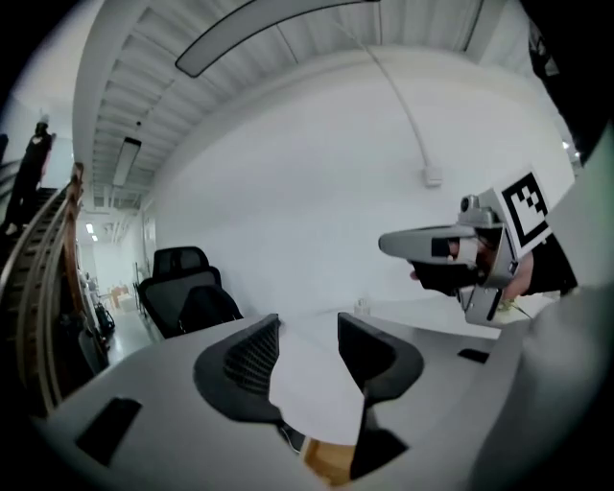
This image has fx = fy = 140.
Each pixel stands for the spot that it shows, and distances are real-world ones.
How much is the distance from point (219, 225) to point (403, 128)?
Around 134.0 centimetres.

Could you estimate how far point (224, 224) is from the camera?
Close to 99.6 centimetres.

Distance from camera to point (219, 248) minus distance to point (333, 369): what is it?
About 71.3 centimetres further away.

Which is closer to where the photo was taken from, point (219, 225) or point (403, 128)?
Should be point (403, 128).

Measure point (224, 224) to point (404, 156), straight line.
About 120.6 centimetres apart.

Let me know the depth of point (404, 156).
Estimated at 56.0 centimetres.

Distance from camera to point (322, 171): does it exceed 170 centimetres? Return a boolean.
False

